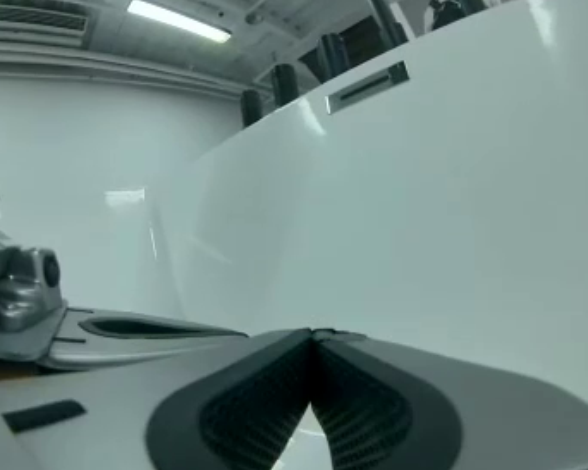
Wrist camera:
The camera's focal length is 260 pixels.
[request] Of the surface at (x=143, y=290) and the surface at (x=239, y=86), is the latter farther from the camera? True or false?
[reply] True.
[request] Give the 3D distance separating the surface at (x=143, y=290) and the surface at (x=110, y=257). I need it in cm.
[reply] 12.3 cm.
[request] Compute the depth of the surface at (x=487, y=97) in camera coordinates. I need it in cm.
[reply] 17.5 cm.
